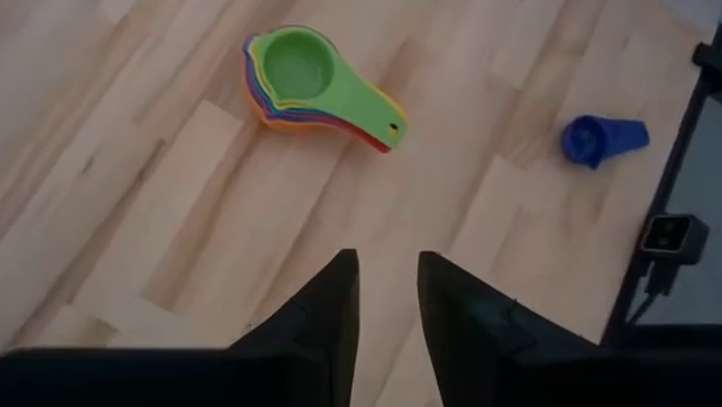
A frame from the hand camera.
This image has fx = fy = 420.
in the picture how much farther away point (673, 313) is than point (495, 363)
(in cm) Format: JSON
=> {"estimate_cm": 40.4}
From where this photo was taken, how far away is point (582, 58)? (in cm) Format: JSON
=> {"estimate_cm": 47.2}
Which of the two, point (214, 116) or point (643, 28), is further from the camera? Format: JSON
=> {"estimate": "point (643, 28)"}
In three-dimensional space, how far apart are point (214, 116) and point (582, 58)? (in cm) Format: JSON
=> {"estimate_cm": 40.7}
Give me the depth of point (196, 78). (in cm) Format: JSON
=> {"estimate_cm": 37.2}
